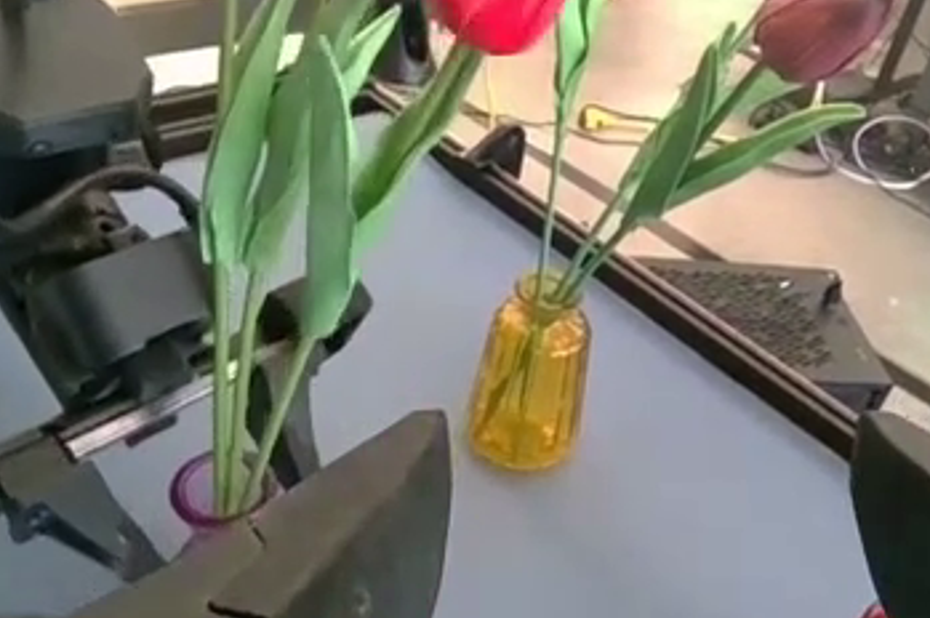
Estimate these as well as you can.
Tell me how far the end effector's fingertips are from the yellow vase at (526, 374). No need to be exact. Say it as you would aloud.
three hundred sixty-one millimetres
